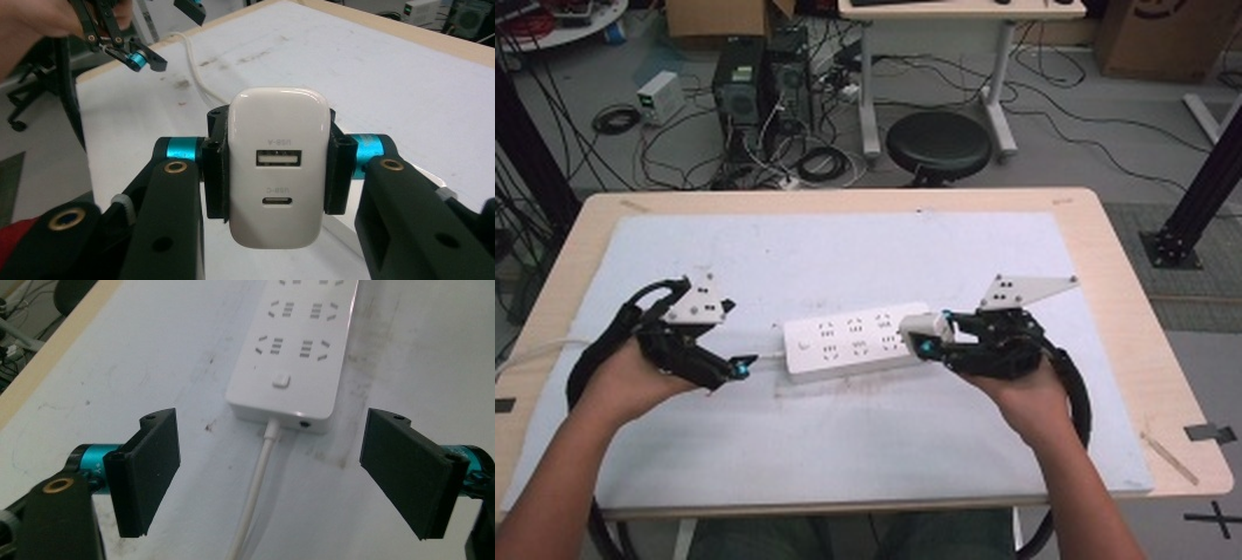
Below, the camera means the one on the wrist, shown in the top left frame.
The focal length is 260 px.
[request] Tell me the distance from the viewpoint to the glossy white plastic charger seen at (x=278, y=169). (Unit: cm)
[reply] 9.1 cm.
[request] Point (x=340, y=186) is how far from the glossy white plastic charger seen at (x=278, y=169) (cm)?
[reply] 2.2 cm.
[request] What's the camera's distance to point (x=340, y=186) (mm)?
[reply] 90 mm.
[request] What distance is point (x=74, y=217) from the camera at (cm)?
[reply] 5.8 cm.
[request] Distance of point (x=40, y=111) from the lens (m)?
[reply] 1.595 m.
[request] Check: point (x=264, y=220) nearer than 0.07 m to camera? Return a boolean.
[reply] False
